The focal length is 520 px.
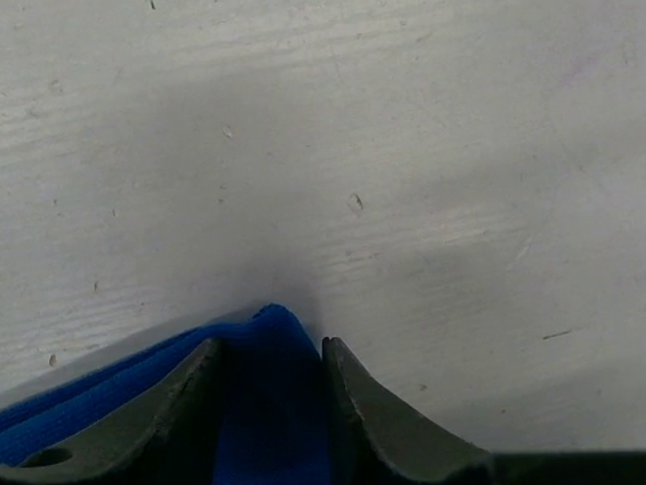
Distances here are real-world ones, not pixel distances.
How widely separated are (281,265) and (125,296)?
46 millimetres

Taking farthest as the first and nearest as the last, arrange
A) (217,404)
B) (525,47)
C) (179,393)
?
(525,47) → (217,404) → (179,393)

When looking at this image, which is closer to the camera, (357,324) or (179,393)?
(179,393)

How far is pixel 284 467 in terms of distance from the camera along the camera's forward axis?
154 mm

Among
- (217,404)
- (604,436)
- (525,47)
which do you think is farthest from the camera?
(604,436)

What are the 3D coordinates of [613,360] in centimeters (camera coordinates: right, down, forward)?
(10.0, 4.1, 18.0)

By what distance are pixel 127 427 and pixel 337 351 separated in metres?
0.058

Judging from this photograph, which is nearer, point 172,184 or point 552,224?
point 172,184

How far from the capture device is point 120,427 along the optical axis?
8.3 centimetres

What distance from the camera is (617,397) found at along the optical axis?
184 mm

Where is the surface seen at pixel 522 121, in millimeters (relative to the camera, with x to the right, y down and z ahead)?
(58, -35, 155)

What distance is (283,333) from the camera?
0.150 metres

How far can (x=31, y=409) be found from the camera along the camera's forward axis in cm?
14.9

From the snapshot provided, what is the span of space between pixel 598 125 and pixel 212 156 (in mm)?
115

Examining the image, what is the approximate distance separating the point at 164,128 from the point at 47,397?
0.288ft

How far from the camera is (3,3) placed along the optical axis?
12.7 cm

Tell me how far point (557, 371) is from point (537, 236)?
4.9 cm

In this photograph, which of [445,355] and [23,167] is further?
[445,355]

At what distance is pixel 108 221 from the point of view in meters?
0.143

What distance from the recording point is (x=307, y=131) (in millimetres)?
146

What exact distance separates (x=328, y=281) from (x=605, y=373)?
104mm

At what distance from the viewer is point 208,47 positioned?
136 millimetres

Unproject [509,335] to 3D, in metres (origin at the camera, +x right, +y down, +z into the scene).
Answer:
(0.061, 0.030, 0.171)
